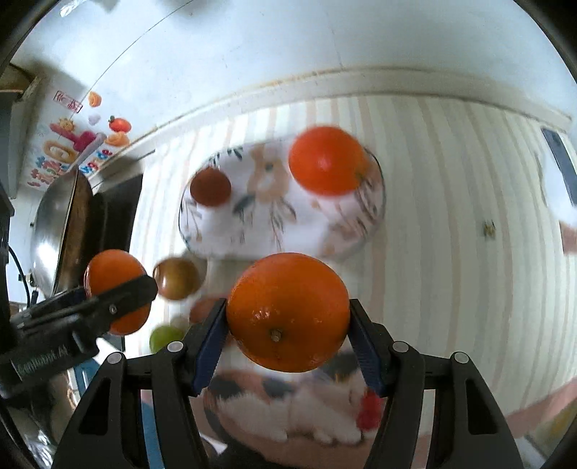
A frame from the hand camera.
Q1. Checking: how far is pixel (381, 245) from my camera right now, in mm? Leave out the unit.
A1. 231

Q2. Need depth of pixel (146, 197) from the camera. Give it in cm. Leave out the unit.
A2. 39.1

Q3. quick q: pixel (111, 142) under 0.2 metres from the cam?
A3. no

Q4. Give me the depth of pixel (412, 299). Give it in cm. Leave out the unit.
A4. 20.9

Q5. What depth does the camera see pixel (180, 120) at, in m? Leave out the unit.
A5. 0.347

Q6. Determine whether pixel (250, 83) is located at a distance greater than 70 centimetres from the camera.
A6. no

